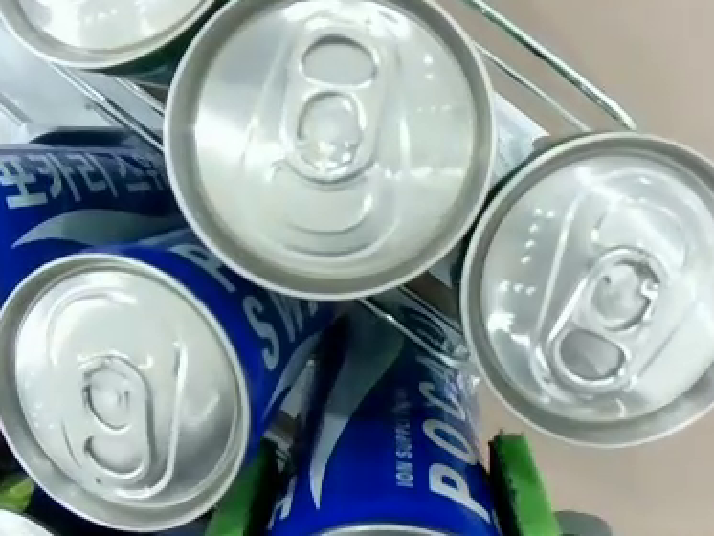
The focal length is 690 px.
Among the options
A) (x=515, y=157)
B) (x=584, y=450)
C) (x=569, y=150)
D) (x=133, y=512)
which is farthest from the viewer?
(x=584, y=450)

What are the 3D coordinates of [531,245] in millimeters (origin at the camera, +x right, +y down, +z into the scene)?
(27, -3, 105)

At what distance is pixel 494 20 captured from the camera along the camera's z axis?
0.755 feet

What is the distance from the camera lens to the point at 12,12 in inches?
4.24

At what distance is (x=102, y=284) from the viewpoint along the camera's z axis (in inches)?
4.52

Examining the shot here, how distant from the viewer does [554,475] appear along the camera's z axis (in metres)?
0.261

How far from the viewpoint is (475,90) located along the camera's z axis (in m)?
0.104

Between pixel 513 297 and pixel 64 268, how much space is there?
0.077 metres

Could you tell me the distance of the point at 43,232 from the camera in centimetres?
13.0

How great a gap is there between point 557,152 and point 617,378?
0.126 feet

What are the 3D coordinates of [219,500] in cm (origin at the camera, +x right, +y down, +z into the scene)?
(-2.6, 4.3, 12.1)

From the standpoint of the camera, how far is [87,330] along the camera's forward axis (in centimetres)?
11.6

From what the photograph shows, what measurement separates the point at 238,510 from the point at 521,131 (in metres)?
0.166

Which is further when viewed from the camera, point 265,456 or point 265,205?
point 265,456

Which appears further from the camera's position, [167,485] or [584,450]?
[584,450]

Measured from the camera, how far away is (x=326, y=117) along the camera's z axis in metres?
0.106

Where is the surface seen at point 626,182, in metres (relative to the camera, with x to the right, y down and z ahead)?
(0.042, -0.013, 0.102)

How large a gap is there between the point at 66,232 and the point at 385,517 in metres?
0.087

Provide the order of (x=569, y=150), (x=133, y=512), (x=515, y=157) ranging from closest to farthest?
(x=569, y=150) < (x=133, y=512) < (x=515, y=157)

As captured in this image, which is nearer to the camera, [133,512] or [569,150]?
[569,150]

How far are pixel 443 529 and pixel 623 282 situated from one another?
49mm

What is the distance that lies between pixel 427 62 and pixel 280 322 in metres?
0.059

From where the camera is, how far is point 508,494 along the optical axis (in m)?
0.128
